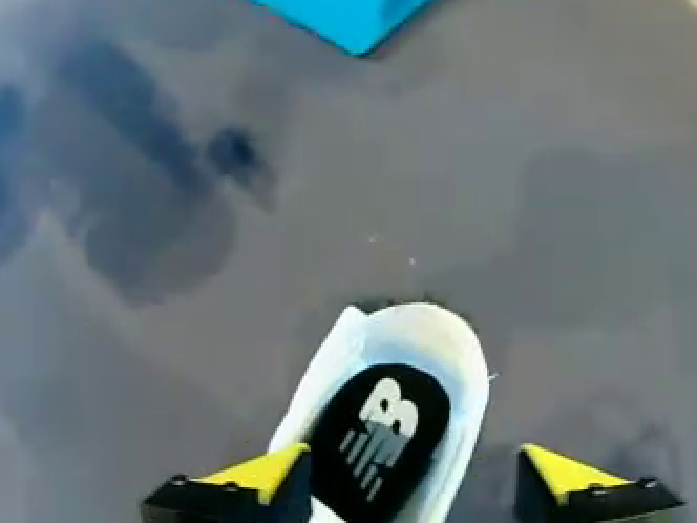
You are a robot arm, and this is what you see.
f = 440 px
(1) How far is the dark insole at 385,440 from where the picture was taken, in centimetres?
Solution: 20.0 cm
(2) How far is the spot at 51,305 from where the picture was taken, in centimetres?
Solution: 26.3 cm
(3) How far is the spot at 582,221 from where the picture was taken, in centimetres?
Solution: 26.4 cm
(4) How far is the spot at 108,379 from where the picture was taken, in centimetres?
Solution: 25.3 cm
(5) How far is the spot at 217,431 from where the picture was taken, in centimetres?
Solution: 24.4 cm
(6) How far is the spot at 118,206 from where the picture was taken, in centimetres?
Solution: 27.5 cm
